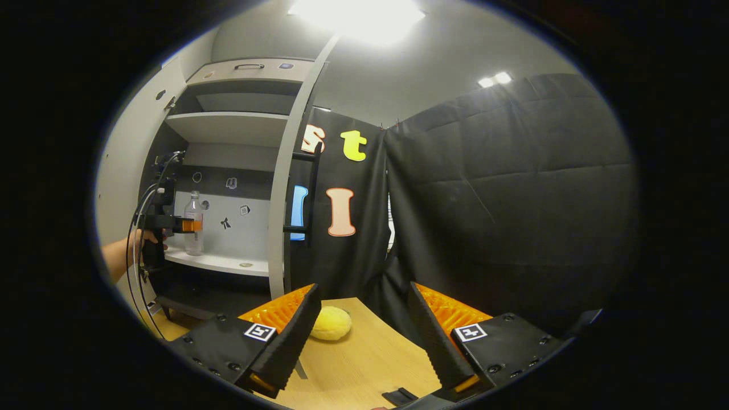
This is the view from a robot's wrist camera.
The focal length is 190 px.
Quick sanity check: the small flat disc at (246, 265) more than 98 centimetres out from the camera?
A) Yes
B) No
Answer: B)
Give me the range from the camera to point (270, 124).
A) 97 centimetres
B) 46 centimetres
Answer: B)
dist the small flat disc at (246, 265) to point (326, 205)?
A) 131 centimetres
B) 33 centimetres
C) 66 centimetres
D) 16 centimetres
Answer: C)
